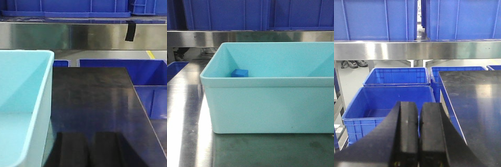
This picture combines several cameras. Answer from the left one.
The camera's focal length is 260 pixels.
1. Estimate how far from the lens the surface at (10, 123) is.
About 14.9 inches from the camera.
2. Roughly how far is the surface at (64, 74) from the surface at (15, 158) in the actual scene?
About 10.9 inches apart.
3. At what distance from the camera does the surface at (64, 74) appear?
The surface at (64, 74) sits about 22.2 inches away.
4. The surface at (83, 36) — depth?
Maybe 22.0 inches.
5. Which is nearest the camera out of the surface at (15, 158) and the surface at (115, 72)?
The closer one is the surface at (15, 158).
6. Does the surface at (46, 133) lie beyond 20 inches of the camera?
No.
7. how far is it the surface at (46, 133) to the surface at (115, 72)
roughly 11.3 inches
